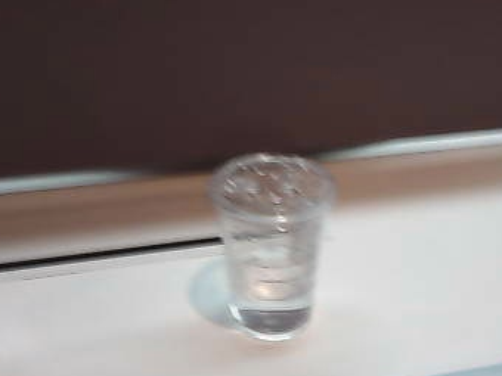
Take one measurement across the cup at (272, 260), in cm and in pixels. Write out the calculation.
Actual size: about 14.6 cm
Edge pixels: (272, 154), (272, 339)
Apparent size = 339 - 154 = 185 px
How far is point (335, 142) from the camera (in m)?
0.774
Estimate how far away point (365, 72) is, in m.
0.738
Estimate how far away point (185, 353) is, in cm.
51.4
